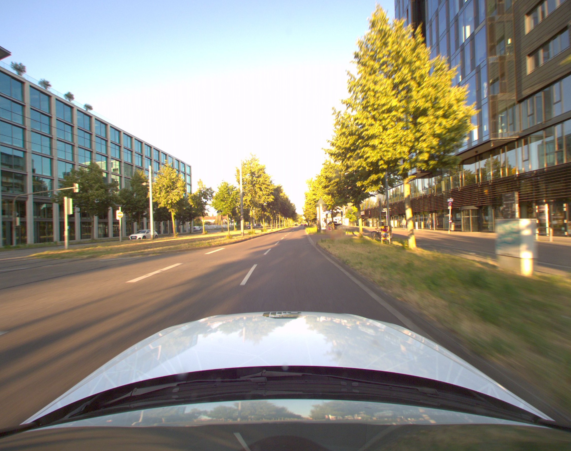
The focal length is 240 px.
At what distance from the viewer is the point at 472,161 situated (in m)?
28.0

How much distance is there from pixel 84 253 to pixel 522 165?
32428mm

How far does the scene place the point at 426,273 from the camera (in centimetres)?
578

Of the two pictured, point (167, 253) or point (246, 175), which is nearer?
point (167, 253)

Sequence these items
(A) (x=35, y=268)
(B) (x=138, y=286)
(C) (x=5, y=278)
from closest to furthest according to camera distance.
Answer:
(B) (x=138, y=286) < (C) (x=5, y=278) < (A) (x=35, y=268)

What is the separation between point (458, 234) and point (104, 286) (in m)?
26.5

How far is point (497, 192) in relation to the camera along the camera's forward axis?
22.2m

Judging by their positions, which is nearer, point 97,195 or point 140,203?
point 97,195

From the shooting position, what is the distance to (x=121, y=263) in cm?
952

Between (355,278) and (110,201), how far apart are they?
1592 inches

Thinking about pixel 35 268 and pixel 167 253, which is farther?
pixel 167 253

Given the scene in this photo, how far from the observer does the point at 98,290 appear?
5.56 meters

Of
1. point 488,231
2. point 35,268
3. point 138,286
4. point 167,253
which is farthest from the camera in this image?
point 488,231

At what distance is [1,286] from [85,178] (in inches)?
1321

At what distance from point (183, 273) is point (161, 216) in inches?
2074

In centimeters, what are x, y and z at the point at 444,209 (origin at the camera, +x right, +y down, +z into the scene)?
(2050, -209, 3117)

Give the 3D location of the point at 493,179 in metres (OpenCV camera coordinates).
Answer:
(19.78, -4.35, 23.09)

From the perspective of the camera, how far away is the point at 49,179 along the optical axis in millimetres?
37792

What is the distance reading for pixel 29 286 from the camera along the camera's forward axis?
5.90 m

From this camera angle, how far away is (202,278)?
6.74m

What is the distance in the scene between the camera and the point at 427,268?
6.57m

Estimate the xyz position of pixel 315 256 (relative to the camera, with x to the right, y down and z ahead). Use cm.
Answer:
(137, 142, 1088)

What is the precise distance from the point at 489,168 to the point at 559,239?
1066cm
